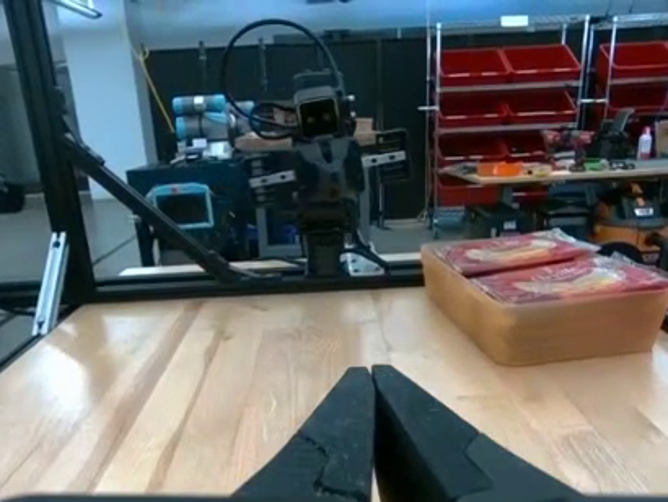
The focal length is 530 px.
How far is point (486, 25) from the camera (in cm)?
381.3
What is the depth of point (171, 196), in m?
2.68
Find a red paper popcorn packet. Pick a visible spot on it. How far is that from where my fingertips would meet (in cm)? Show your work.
Where the fingertips would meet: pixel (366, 385), depth ≈ 10.9 cm
Red paper popcorn packet: pixel (593, 276), depth ≈ 53.1 cm
Forward = object depth - fingertip depth = 53.1 - 10.9 = 42.2 cm
Right of the fingertips ≈ 27.2 cm
Down from the fingertips ≈ -3.8 cm
Straight-line distance = √(forward² + right² + down²) = √(42.2² + 27.2² + (-3.8)²) = 50.3 cm
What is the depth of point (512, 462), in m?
0.07
